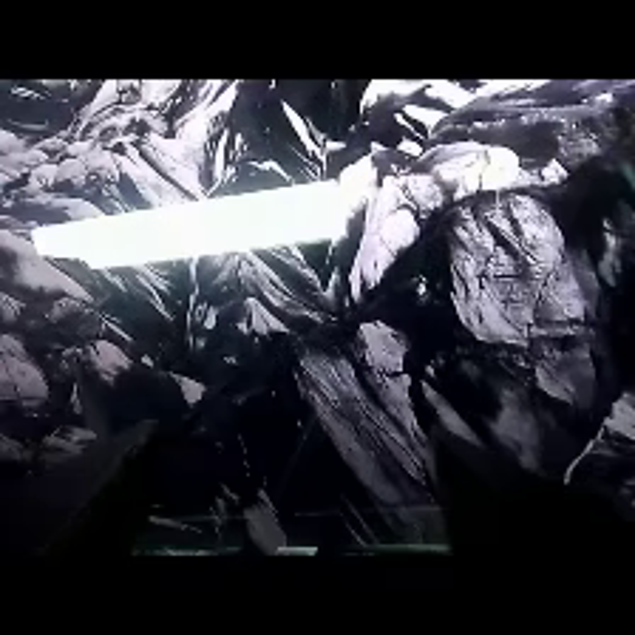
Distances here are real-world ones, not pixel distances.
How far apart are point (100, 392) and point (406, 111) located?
0.26 metres

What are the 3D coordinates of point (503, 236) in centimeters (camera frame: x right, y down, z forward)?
(11.2, -5.8, 32.3)

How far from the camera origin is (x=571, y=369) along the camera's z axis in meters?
0.34

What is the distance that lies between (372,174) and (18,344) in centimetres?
26.0

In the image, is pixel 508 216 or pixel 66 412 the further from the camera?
pixel 66 412

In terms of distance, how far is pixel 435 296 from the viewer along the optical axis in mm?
346

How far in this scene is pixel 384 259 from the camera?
0.35 m

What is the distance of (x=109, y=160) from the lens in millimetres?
367

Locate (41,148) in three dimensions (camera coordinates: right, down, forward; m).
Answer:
(-0.136, -0.118, 0.376)

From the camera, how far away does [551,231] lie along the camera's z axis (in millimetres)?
315

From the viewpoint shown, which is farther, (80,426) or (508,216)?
(80,426)

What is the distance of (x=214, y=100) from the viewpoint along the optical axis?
33.7 centimetres

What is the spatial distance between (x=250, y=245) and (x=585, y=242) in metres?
0.17

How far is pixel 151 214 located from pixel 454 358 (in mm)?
190

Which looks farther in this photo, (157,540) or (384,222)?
(157,540)

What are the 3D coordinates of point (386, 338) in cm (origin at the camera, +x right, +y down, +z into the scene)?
(6.1, -0.8, 36.4)

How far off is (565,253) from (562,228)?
0.01 m

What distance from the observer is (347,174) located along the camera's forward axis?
33.3 cm

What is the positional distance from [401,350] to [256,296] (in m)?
0.09

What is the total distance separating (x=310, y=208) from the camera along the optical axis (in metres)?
0.35

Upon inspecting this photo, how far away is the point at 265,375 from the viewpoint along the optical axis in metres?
0.40
